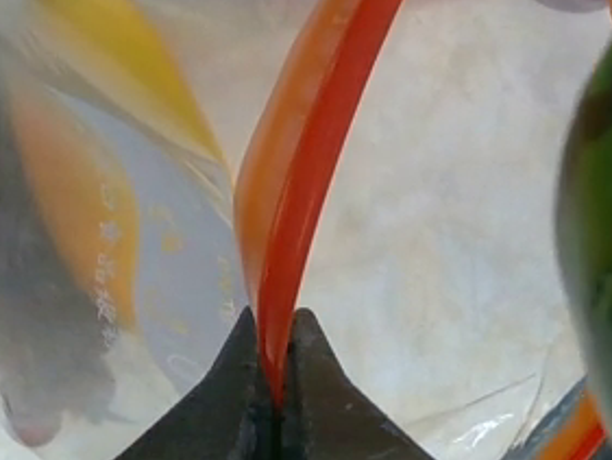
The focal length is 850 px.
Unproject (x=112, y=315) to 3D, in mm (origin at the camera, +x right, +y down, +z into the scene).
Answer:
(-83, 36, 361)

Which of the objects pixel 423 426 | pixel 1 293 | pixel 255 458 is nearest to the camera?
pixel 255 458

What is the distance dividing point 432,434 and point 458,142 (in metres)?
0.158

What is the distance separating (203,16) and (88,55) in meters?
0.060

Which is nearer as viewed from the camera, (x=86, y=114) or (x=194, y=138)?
(x=86, y=114)

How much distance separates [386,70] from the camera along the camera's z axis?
0.442 metres

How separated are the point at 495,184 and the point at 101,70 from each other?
0.234m

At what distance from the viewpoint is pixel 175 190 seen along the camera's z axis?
37.7 centimetres

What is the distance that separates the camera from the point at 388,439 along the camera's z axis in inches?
3.55

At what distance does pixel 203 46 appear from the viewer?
0.387 metres

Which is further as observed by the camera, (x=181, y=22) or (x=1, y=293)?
(x=181, y=22)

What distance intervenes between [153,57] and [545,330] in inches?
10.99

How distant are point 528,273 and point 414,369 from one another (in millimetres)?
97

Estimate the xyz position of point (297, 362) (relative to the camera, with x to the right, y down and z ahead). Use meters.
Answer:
(-0.001, 0.018, 0.117)

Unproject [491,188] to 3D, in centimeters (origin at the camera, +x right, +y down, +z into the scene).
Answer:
(10.3, -2.3, 48.1)

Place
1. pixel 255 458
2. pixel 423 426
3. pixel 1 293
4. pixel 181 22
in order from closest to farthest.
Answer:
pixel 255 458 → pixel 1 293 → pixel 181 22 → pixel 423 426

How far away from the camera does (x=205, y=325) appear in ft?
1.259

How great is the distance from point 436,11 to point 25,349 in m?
0.276

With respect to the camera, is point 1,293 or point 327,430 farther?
point 1,293

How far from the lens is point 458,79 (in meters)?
0.468

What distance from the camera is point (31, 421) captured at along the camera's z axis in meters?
0.342

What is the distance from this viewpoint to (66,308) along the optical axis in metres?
0.350

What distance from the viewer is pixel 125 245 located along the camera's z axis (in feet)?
1.195
